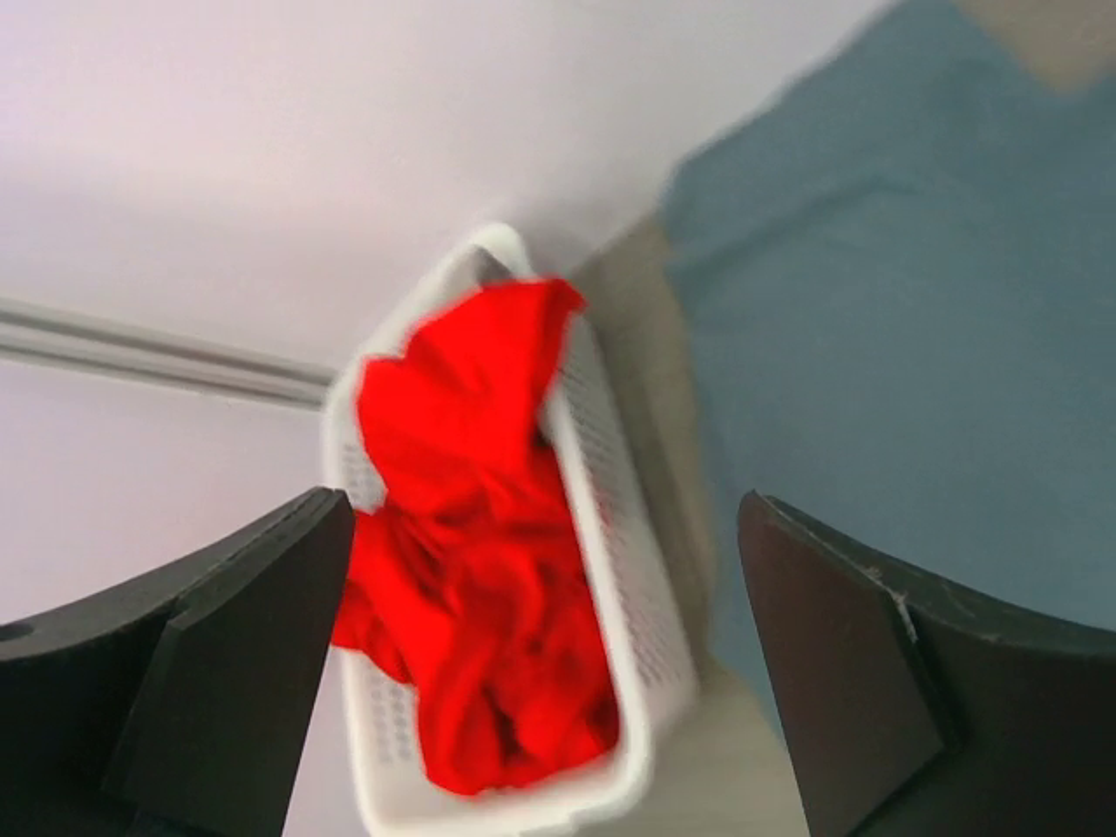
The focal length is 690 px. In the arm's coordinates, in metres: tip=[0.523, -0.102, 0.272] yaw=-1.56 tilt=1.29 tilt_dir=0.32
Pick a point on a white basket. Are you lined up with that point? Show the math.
White basket: pixel (548, 806)
Spot straight below the gripper: (940, 564)
Gap right in the picture ≈ -0.163 m
Gap up in the picture ≈ -0.111 m
Picture right, in the arm's axes = (cos(yaw), sin(yaw)) = (cos(-1.56), sin(-1.56)) = (0.011, -1.000)
Picture up, in the arm's axes = (-sin(yaw), cos(yaw)) = (1.000, 0.011)
Move = gap right × picture right + gap up × picture up = -0.163 × (0.011, -1.000) + (-0.111) × (1.000, 0.011) = (-0.113, 0.162) m
Goal = tip + move = (0.523, -0.102) + (-0.113, 0.162) = (0.410, 0.060) m
Length of the move = √((-0.113)² + 0.162²) = 0.198 m
Lined up (within 0.02 m)? 0.198 ≥ 0.02, so no
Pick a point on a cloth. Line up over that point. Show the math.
Cloth: pixel (466, 602)
Spot straight below the gripper: (940, 564)
Gap right in the picture ≈ -0.187 m
Gap up in the picture ≈ -0.014 m
Picture right, in the arm's axes = (cos(yaw), sin(yaw)) = (cos(-1.56), sin(-1.56)) = (0.011, -1.000)
Picture up, in the arm's axes = (-sin(yaw), cos(yaw)) = (1.000, 0.011)
Move = gap right × picture right + gap up × picture up = -0.187 × (0.011, -1.000) + (-0.014) × (1.000, 0.011) = (-0.016, 0.187) m
Goal = tip + move = (0.523, -0.102) + (-0.016, 0.187) = (0.507, 0.085) m
Length of the move = √((-0.016)² + 0.187²) = 0.188 m
Lined up already (within 0.02 m)? 0.188 ≥ 0.02, so no
